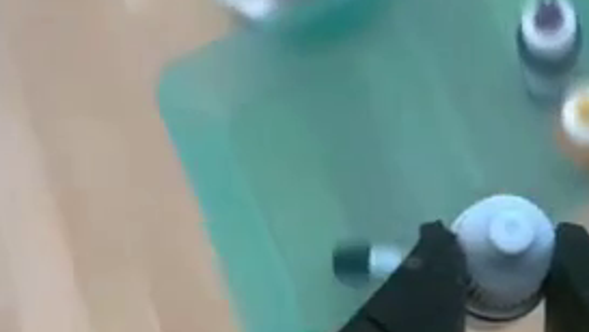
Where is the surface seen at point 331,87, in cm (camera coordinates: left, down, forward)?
(-2.6, -5.4, 47.7)

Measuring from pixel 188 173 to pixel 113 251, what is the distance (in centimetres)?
7.5

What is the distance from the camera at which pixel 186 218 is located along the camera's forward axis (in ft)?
1.628

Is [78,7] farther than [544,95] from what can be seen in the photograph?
Yes

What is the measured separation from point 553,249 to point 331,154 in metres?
0.374

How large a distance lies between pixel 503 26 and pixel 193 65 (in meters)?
0.222

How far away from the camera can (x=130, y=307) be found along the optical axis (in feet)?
1.632

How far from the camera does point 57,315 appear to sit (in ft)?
1.695

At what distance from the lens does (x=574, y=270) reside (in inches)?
3.28

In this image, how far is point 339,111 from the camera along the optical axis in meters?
0.471

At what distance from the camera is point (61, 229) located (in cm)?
53.0

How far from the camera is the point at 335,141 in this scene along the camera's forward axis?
46.7 centimetres

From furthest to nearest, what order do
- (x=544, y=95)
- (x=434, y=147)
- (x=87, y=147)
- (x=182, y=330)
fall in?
(x=87, y=147) → (x=182, y=330) → (x=434, y=147) → (x=544, y=95)

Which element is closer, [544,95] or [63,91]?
[544,95]

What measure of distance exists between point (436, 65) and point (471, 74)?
2.4 centimetres

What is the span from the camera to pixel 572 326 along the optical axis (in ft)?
0.255

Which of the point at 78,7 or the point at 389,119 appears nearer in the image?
the point at 389,119

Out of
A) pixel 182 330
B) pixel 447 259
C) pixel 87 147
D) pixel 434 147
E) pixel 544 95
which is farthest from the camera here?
pixel 87 147

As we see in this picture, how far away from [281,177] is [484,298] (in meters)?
0.384

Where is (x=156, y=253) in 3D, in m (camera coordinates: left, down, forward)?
(0.090, 0.059, 0.499)

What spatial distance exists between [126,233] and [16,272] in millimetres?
88

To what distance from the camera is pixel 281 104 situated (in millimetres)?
487

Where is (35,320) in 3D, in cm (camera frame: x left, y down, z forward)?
(17.4, 10.6, 52.2)
